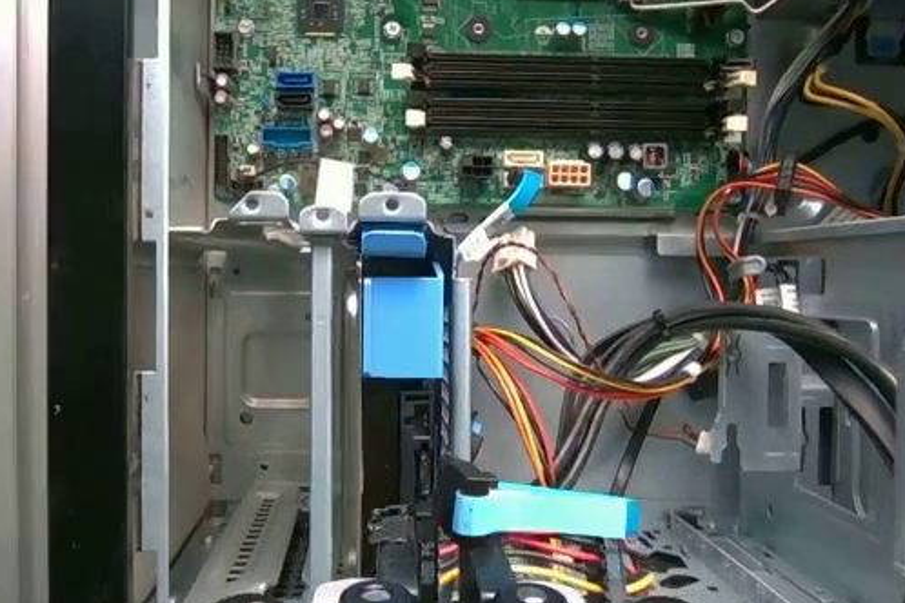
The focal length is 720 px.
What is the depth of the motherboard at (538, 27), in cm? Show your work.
Physical span ≈ 24.3 cm
Endpoints: (215, 27), (745, 27)
Span in the image = 745 - 215 = 530 px
Distance = focal length · physical span / span in the image = 720 · 24.3 / 530 = 33.0 cm
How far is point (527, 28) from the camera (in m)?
0.327
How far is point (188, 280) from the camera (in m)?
0.304
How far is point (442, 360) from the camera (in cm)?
19.1
